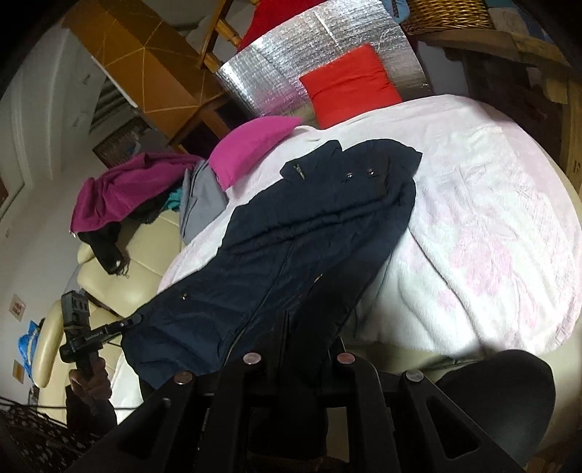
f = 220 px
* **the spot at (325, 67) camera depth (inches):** 30.7
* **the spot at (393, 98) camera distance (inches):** 26.6
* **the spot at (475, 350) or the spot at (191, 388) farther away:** spot at (475, 350)
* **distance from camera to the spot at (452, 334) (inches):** 7.3
